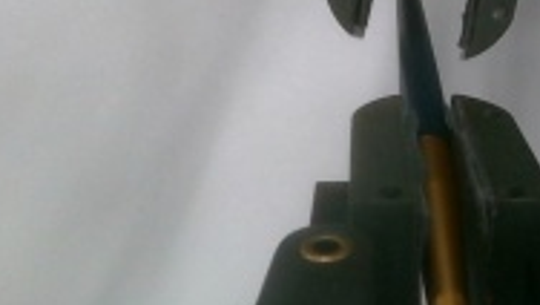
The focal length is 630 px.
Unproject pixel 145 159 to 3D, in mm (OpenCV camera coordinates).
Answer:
(-46, 2, 246)

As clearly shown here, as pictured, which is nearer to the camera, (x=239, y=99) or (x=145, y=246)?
(x=145, y=246)

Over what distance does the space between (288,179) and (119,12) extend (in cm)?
11.5

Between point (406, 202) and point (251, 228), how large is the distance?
0.533 feet

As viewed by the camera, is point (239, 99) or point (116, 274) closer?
point (116, 274)

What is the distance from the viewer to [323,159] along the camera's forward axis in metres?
0.25

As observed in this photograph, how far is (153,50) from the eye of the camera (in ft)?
0.91

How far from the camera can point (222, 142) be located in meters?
0.25

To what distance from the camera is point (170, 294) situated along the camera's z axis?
217 millimetres

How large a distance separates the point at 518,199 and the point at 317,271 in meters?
0.03

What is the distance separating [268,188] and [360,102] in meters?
0.06

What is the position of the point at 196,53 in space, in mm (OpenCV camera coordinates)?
(-31, -43, 277)

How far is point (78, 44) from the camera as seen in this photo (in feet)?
0.91

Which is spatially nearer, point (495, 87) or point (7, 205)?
point (7, 205)

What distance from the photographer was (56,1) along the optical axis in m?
0.29

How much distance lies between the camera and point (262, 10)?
0.29 meters

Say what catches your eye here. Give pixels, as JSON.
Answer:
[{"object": "pen", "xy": [420, 73]}]

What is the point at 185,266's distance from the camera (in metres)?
0.22
